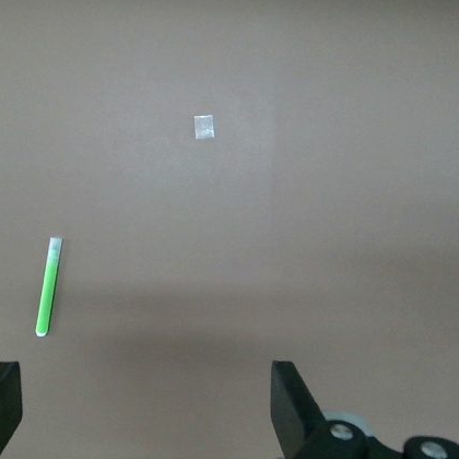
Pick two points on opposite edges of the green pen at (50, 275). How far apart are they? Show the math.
Physical size ≈ 13.1 cm
Opposite edges: (41, 335), (56, 237)
Size in pixels = sqrt((56 - 41)^2 + (335 - 237)^2) = 99 px
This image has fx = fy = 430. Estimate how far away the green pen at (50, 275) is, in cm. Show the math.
Depth = focal length * physical size / size in pixels = 430 * 13.1 / 99 = 56.9 cm
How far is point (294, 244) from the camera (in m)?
0.552
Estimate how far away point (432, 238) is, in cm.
54.6
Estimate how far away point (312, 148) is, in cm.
54.9
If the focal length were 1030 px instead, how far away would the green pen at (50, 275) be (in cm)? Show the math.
Depth = focal length * physical size / size in pixels = 1030 * 13.1 / 99 = 136.3 cm
